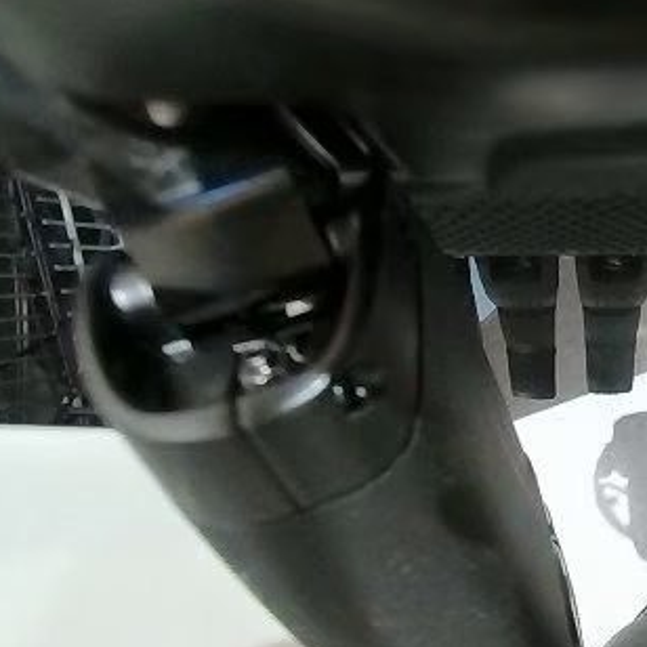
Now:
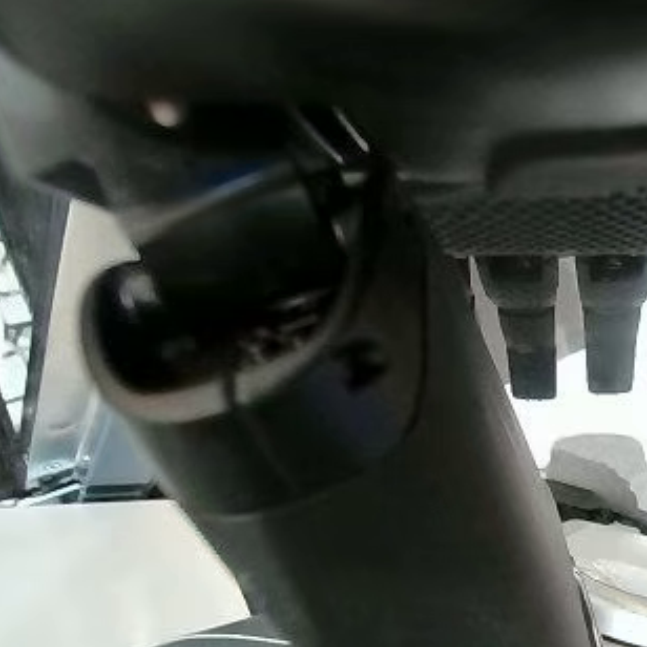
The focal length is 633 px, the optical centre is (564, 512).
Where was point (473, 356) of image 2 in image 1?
on the gripper
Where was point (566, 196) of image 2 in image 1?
on the gripper
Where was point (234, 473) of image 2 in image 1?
on the gripper
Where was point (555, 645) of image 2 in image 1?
on the gripper
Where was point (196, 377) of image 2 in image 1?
on the gripper
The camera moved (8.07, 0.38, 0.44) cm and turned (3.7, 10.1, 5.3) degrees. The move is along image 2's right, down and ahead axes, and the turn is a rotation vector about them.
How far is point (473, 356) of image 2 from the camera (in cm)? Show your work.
Match in image 1: it moves with the camera, so can't triangulate
Estimated depth ≈ 6.1 cm
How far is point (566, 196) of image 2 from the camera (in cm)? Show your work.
Match in image 1: it moves with the camera, so can't triangulate
Estimated depth ≈ 6.2 cm
